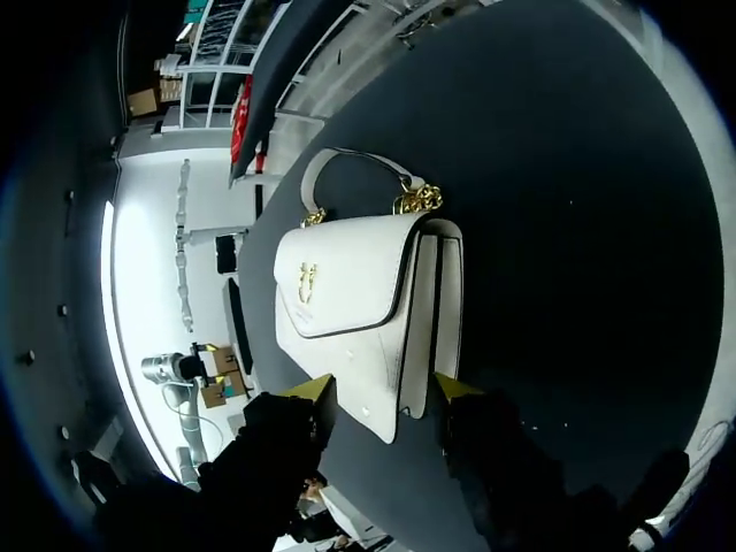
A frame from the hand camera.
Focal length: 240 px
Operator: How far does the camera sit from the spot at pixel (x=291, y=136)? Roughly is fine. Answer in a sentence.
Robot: Measured from the camera, the spot at pixel (x=291, y=136) is 229 centimetres away.
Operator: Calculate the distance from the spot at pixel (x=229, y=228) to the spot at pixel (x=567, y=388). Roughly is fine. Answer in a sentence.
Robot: Measured point to point, the spot at pixel (x=229, y=228) and the spot at pixel (x=567, y=388) are 259 centimetres apart.
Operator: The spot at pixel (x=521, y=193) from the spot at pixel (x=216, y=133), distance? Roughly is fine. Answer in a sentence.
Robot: The direct distance between the spot at pixel (x=521, y=193) and the spot at pixel (x=216, y=133) works out to 407 centimetres.
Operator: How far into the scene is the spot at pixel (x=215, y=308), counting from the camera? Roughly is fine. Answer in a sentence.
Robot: The spot at pixel (x=215, y=308) sits 258 centimetres from the camera.
